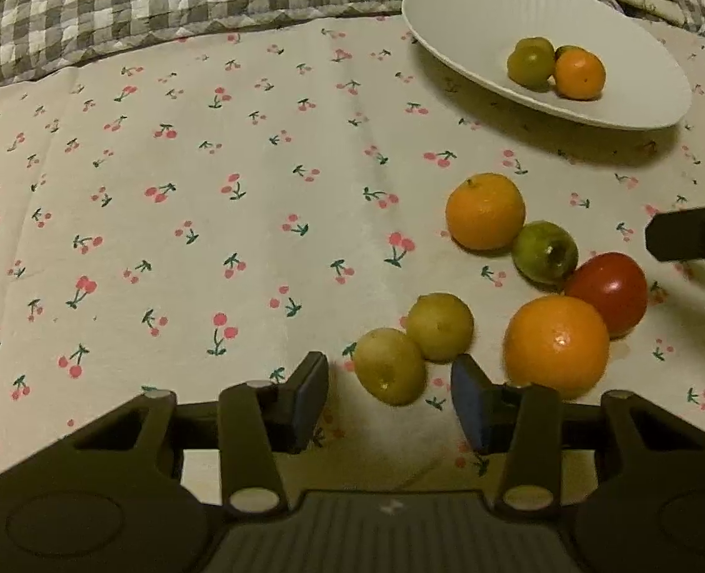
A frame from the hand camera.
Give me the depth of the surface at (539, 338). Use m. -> roughly 0.153 m
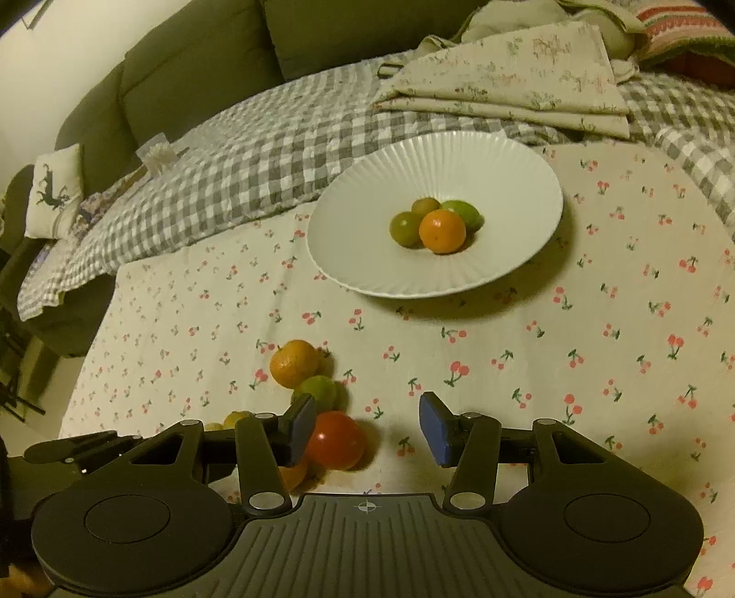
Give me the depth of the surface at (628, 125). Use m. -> roughly 0.241 m
